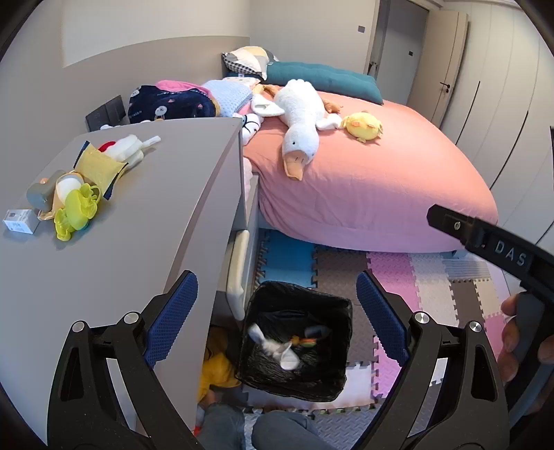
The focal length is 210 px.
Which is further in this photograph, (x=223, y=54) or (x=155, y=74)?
(x=223, y=54)

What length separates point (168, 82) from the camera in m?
0.557

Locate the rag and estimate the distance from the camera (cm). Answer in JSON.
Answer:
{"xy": [275, 348], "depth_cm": 72.6}

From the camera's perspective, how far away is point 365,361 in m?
0.707

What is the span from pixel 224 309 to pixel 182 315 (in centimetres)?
54.6

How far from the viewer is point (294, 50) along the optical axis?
2.096 meters

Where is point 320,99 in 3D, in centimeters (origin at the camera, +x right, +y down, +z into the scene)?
(23.0, -66.4, 102.0)

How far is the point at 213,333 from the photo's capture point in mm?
735

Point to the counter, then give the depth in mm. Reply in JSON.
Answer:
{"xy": [145, 215], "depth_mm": 196}

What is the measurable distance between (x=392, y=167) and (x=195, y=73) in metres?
1.221

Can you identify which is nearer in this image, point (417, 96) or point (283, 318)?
point (283, 318)

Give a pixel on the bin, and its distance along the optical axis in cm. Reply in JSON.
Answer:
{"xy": [294, 384], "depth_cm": 56.4}

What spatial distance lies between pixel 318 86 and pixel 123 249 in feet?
6.252

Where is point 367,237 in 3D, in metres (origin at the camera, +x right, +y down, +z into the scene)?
(0.436, 0.081, 0.977)

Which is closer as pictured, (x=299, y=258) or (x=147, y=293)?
(x=147, y=293)

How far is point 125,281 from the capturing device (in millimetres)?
145

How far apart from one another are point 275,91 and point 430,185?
1186 millimetres

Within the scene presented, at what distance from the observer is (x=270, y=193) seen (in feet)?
2.728

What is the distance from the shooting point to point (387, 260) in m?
1.060

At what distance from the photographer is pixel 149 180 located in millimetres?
234
